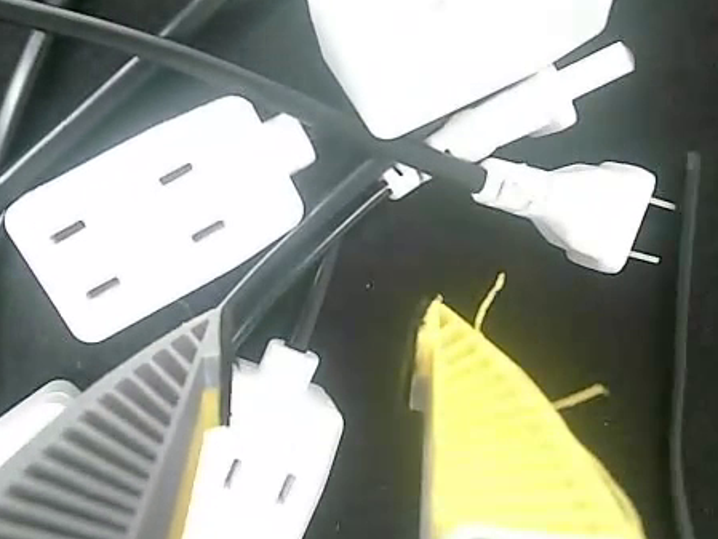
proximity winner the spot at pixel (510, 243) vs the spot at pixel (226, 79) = the spot at pixel (226, 79)
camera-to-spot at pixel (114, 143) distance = 0.141 m
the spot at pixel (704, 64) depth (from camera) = 0.162 m
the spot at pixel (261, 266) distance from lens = 0.141 m
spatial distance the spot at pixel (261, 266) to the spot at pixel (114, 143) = 0.039 m
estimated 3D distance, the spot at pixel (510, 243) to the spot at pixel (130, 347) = 0.085 m
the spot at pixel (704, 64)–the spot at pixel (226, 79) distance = 0.103 m
